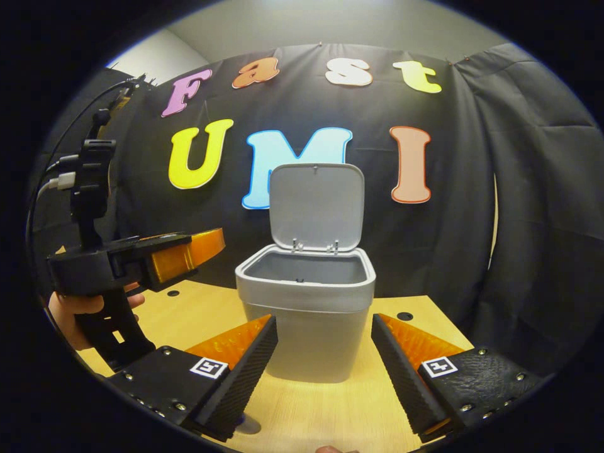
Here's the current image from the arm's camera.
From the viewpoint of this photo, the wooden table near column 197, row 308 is 563 millimeters away.
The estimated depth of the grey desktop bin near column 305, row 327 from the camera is 239 millimeters.
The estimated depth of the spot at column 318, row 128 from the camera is 582 millimeters.
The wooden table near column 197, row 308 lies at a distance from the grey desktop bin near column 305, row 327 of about 513 millimeters.
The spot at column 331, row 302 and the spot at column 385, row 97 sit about 762 millimeters from each other.
